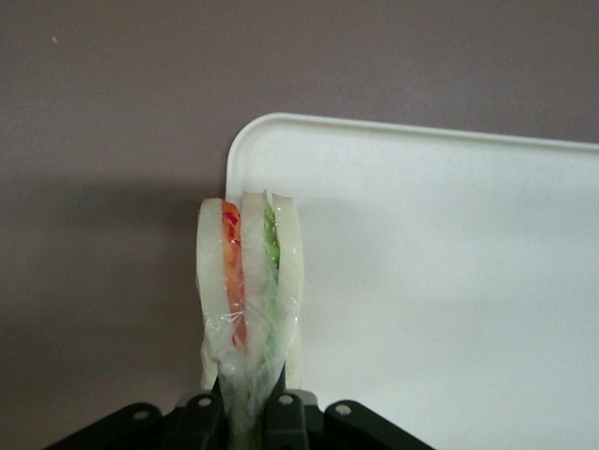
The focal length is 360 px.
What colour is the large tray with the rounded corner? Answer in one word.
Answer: White
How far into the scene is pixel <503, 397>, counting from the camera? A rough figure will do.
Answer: approximately 29 centimetres
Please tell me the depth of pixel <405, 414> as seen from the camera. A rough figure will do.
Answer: approximately 28 centimetres
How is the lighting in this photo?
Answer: Dim, with soft shadows
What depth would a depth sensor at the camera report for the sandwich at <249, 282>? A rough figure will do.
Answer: approximately 16 centimetres
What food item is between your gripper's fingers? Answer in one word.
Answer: Sandwich
